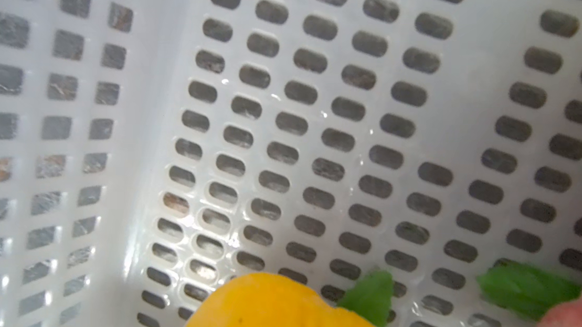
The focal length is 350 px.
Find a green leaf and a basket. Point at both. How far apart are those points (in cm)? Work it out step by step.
Green leaf: at (525, 289), depth ≈ 10.1 cm
Basket: at (119, 88), depth ≈ 11.3 cm
Difference in the image plane ≈ 13.4 cm
Depth difference = 11.3 − 10.1 = 1.2 cm
Total distance = √(difference in the image plane² + depth difference²) = √(13.4² + 1.2²) = 13.5 cm
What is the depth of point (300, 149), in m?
0.116
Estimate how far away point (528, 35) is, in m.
0.099
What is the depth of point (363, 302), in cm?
11.4
